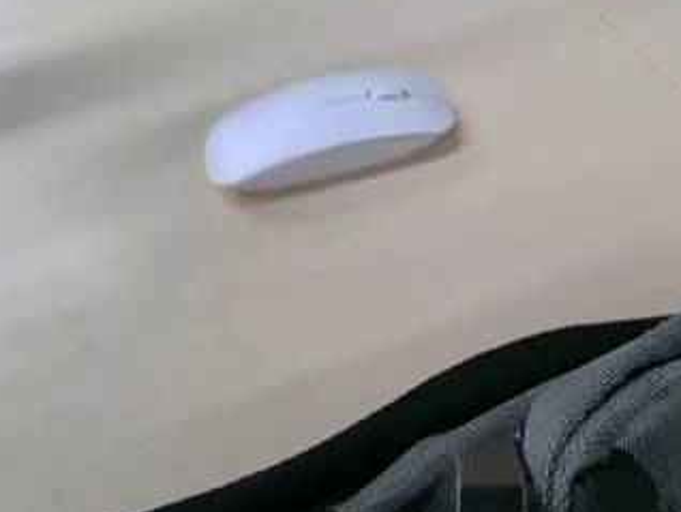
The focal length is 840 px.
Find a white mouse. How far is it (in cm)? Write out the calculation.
Pixel: (330, 127)
Edge pixels: (206, 158), (444, 96)
Apparent size = sqrt((444 - 206)^2 + (158 - 96)^2) = 246 px
True size ≈ 10.3 cm
Depth = focal length * true size / apparent size = 840 * 10.3 / 246 = 35.2 cm
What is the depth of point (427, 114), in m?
0.350
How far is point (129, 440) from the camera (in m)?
0.255
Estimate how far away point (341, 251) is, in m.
0.303
